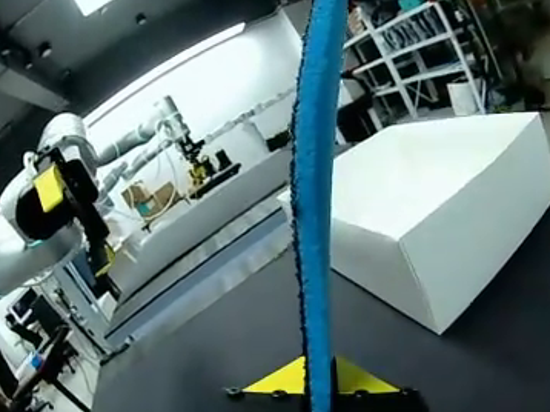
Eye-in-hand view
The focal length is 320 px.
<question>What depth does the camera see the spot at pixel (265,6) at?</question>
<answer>about 4.38 m</answer>
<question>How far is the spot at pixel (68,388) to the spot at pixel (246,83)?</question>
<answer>about 4.79 m</answer>
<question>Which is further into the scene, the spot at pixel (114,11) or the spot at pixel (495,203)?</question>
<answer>the spot at pixel (114,11)</answer>
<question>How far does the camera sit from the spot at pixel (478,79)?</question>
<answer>about 2.54 m</answer>
